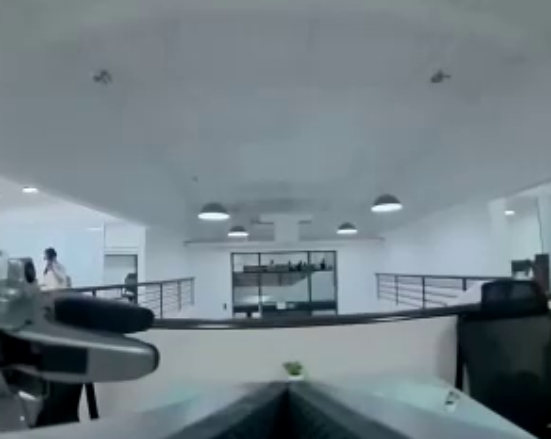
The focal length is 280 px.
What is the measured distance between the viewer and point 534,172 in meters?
2.741

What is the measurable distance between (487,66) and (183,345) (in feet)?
13.962

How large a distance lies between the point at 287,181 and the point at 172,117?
2.930 meters

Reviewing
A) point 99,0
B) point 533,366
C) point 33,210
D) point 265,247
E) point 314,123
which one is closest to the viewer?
point 533,366

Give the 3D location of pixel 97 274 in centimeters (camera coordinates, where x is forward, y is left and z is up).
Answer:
(551.9, 381.1, -112.2)

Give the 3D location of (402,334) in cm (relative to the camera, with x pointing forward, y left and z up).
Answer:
(120.7, -59.8, -53.9)

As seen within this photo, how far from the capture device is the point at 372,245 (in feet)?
27.185

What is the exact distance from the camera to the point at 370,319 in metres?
1.231

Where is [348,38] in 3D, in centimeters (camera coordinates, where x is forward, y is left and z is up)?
(270.5, -74.3, 192.3)

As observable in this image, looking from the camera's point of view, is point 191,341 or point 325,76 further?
point 325,76

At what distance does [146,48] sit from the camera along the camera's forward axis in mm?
2646

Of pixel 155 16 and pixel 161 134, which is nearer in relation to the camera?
pixel 155 16

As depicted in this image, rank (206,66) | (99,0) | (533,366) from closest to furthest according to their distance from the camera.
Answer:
(533,366), (99,0), (206,66)

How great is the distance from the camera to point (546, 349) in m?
0.920

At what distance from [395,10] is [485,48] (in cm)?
126.0

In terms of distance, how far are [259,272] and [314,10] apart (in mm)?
6647

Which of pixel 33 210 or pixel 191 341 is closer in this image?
pixel 191 341

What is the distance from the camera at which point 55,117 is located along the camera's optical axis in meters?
2.906

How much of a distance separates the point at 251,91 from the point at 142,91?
136.3cm

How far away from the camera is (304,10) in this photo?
2390 mm

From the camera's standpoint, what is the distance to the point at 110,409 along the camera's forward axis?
1.143 m

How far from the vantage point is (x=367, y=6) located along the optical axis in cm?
230.4

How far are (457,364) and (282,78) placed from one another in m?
3.335
